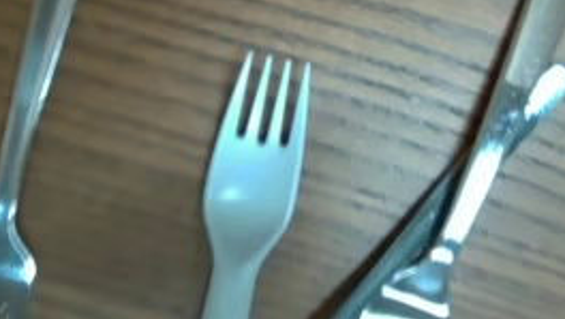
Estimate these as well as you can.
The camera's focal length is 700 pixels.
Depth of the spot at pixel [407, 146] from the viewer?
203 mm
Depth of the spot at pixel [362, 1] from the viewer?
199 mm
Depth of the spot at pixel [208, 131] from the viewer?
198 mm
Depth of the spot at pixel [82, 120] from the viewer?
195 mm
Depth of the spot at pixel [232, 7] from the viewer?
196 mm
Depth of the spot at pixel [33, 20] from the viewer?
192 mm
